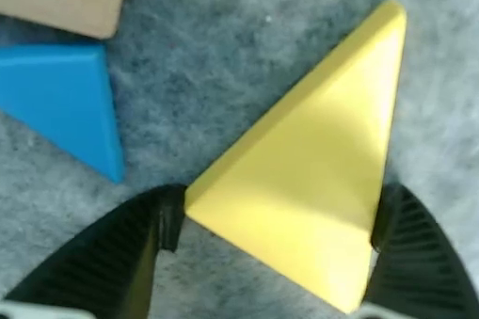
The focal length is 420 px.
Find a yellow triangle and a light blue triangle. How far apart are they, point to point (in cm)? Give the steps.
Yellow triangle: at (308, 169), depth ~ 9.9 cm
Light blue triangle: at (50, 87), depth ~ 8.9 cm
Gap across the image ~ 6.0 cm
Depth gap = 9.9 - 8.9 = 1.0 cm
Straight-line distance = sqrt(gap across the image**2 + depth gap**2) = sqrt(6.0**2 + 1.0**2) = 6.1 cm
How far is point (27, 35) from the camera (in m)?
0.091
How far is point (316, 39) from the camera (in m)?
0.092
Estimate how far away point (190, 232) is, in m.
0.120
